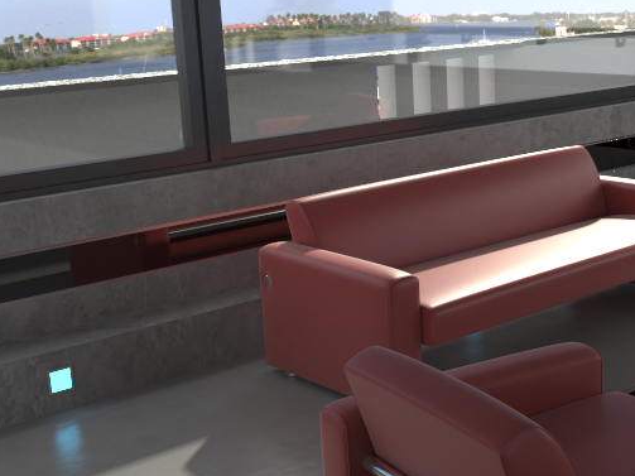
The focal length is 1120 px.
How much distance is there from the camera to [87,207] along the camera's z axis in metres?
5.75

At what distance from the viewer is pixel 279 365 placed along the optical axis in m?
5.69

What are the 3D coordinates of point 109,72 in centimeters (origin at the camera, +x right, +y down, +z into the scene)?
(-105, -84, 588)

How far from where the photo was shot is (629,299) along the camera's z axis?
6629 millimetres

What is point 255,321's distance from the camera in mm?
6077

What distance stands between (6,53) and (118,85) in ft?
1.94

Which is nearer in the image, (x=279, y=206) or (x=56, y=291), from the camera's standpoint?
(x=56, y=291)

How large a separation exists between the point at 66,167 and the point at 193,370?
47.6 inches

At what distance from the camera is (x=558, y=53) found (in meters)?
7.92

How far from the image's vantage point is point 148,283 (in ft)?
19.7

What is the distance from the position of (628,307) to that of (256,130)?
2403mm

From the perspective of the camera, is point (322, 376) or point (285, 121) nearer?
point (322, 376)

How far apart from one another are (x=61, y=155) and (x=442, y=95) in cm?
263

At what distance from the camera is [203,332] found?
5889 mm

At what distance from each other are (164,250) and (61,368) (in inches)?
36.0

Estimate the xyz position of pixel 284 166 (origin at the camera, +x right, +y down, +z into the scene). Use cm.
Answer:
(-18, -41, 644)

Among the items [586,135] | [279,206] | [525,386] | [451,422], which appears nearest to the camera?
[451,422]

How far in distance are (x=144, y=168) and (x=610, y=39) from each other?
3977mm

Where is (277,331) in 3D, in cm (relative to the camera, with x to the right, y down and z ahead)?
(-20, 47, 564)

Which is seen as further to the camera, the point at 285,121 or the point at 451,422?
the point at 285,121

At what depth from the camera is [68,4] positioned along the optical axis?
18.7 feet

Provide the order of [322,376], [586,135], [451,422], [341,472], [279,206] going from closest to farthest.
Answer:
[451,422] < [341,472] < [322,376] < [279,206] < [586,135]

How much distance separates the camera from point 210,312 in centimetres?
590
